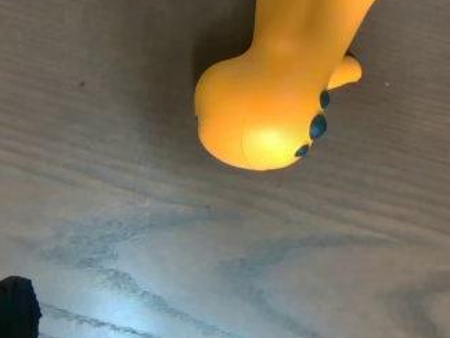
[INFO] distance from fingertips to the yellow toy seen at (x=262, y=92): 13.4 centimeters
